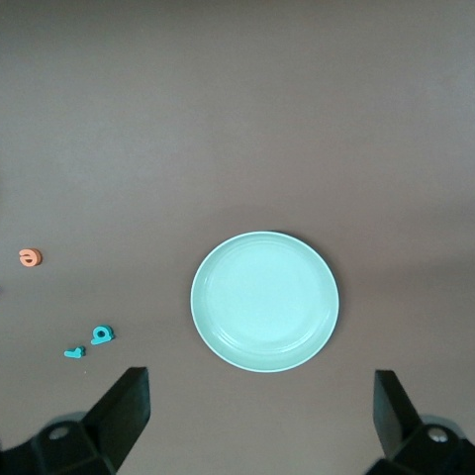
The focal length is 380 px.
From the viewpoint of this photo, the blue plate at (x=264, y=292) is 53cm away.
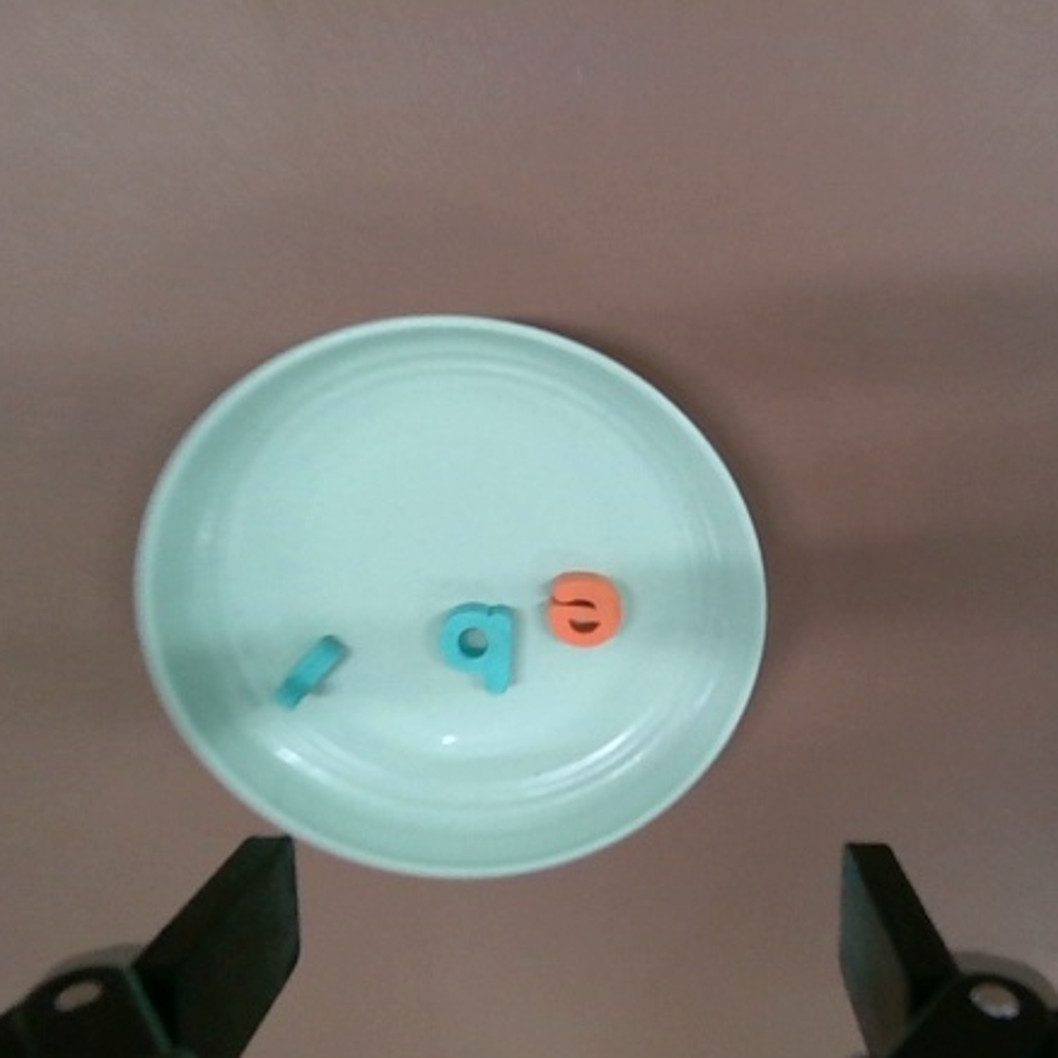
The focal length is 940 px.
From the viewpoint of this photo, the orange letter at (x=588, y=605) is 32cm away.
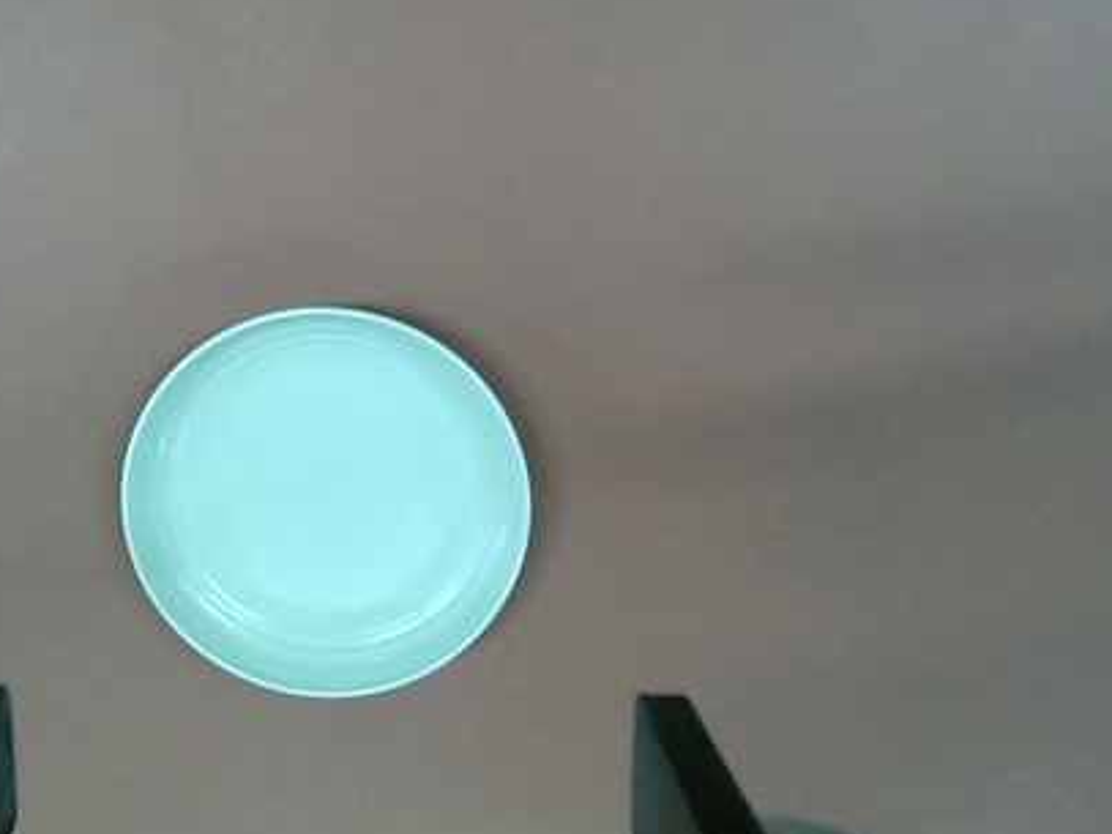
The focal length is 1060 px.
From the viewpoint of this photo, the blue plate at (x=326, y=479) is 53cm away.
